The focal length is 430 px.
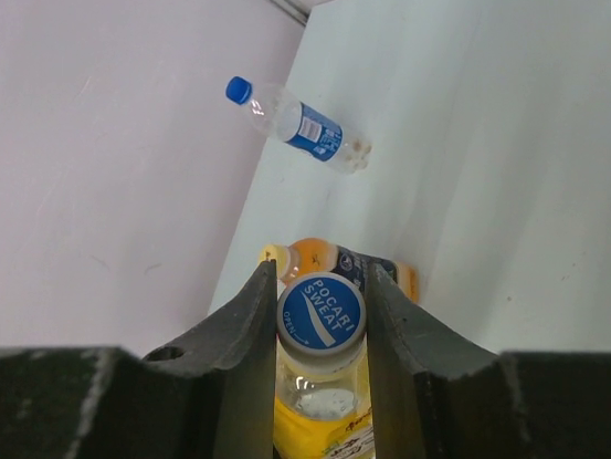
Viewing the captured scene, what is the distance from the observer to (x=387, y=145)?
634 millimetres

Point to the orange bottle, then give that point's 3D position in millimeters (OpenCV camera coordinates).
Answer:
[322,257], at (17, 27, 426)

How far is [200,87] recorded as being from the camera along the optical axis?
85.7 centimetres

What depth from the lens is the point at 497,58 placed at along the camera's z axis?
0.527 meters

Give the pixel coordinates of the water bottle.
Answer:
(302,126)

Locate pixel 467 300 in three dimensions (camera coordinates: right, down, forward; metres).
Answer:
(0.183, 0.080, 0.479)

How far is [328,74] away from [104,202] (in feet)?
1.547

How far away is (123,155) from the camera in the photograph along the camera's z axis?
0.798 meters

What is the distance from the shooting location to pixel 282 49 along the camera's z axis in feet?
3.109

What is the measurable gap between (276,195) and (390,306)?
0.731 meters

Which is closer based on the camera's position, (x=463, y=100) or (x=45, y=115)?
(x=463, y=100)

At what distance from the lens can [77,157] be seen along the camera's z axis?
29.73 inches

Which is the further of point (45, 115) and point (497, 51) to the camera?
point (45, 115)

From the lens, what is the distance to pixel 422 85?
2.010ft

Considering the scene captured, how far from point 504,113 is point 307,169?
0.357 m

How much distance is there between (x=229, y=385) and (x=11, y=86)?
2.627ft

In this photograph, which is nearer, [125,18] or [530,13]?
[530,13]

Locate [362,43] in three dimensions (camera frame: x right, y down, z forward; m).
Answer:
(0.101, -0.325, 0.742)

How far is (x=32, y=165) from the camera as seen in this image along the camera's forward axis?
71.8 cm
